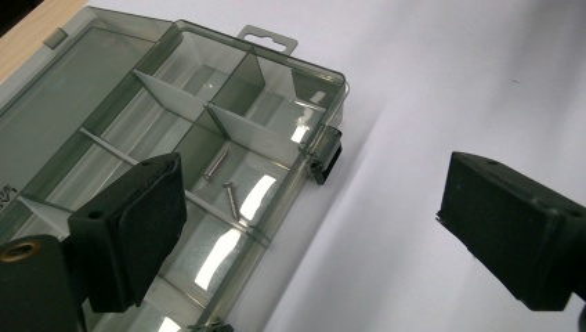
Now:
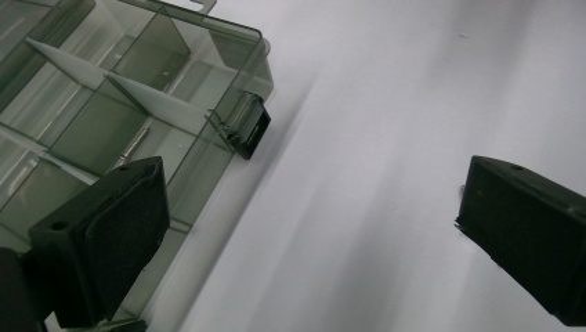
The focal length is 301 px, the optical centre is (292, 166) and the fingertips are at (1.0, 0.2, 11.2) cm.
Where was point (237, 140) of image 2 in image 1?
[320, 168]
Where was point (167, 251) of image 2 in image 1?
[250, 263]
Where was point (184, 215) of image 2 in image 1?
[266, 231]
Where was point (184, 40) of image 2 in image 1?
[262, 75]
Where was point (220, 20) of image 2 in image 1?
[303, 61]
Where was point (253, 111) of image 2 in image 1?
[335, 143]
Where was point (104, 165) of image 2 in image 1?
[189, 183]
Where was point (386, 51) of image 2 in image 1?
[445, 91]
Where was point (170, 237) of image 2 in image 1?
[254, 249]
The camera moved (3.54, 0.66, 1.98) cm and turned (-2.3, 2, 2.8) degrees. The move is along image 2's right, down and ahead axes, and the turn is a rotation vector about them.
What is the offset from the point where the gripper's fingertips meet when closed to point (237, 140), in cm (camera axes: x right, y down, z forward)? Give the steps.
In image 1: (320, 168)
Lens distortion: small
Without the rotation = (320, 168) rotated by (2.3, -2, -2.8) degrees = (309, 155)
Disparity in x = 309 - 237 = 72 px
Pixels from centre = 309 - 292 = 17 px
Depth = (focal length * move right - pixels from centre * move ahead) / disparity = (301 * 3.54 - 17 * 1.98) / 72 = (1065.54 - 33.66) / 72 = 1031.88 / 72 = 14.3 cm
Right of the camera = (x - centre x) * depth / focal length = (237 - 292) * 14.3 / 301 = -2.6 cm
Down from the camera = (y - centre y) * depth / focal length = (140 - 166) * 14.3 / 301 = -1.2 cm
From the fingertips = (right, down, depth) - fingertips = (-2.6, -1.2, 14.3) - (1.0, 0.2, 11.2) = (-3.6, -1.4, 3.1) cm
Between the fingers? no
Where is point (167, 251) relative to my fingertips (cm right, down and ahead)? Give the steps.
In image 1: (250, 263)
Lens distortion: small
Without the rotation = (250, 263) rotated by (2.3, -2, -2.8) degrees = (244, 252)
Disparity in x = 244 - 167 = 77 px
Pixels from centre = 244 - 292 = -48 px
Depth = (focal length * move right - pixels from centre * move ahead) / disparity = (301 * 3.54 - (-48) * 1.98) / 77 = (1065.54 - (-95.04)) / 77 = 1160.58 / 77 = 15.1 cm
Right of the camera = (x - centre x) * depth / focal length = (167 - 292) * 15.1 / 301 = -6.3 cm
Down from the camera = (y - centre y) * depth / focal length = (251 - 166) * 15.1 / 301 = 4.3 cm
From the fingertips = (right, down, depth) - fingertips = (-6.3, 4.3, 15.1) - (1.0, 0.2, 11.2) = (-7.3, 4.1, 3.9) cm
Between the fingers? no
